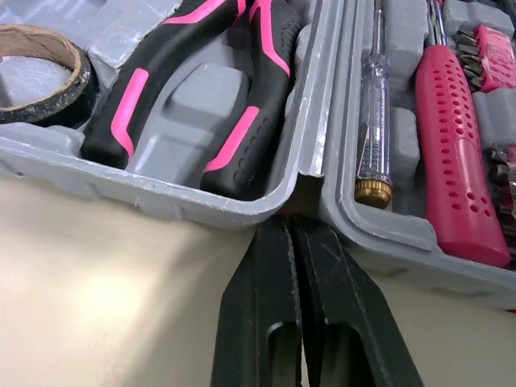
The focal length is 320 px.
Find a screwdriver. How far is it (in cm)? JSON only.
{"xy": [461, 214], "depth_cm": 9.1}
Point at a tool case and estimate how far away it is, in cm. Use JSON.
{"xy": [393, 242], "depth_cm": 8.2}
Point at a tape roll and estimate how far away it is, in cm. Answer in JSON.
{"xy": [68, 106], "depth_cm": 9.1}
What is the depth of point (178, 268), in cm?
8.9
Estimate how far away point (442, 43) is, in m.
0.141
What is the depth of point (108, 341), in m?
0.080
